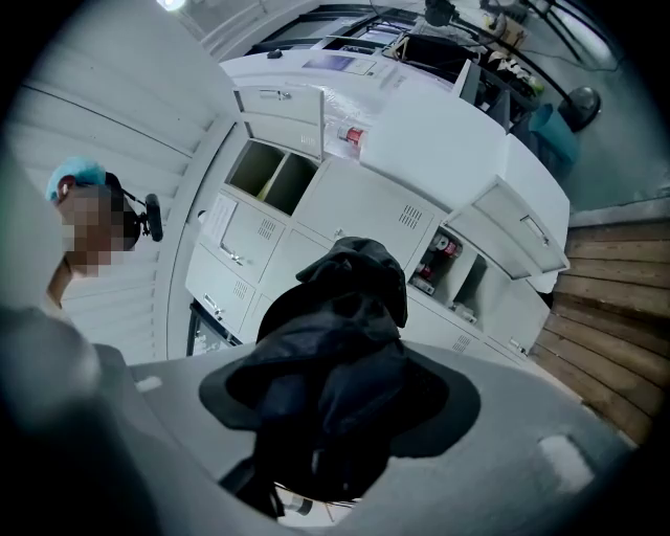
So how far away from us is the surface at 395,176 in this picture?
49.4 cm
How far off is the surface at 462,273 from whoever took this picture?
53.3 cm
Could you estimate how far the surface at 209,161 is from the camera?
103.6 cm
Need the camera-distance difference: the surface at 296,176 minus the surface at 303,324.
61.7 cm
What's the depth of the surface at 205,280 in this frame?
63.3 cm
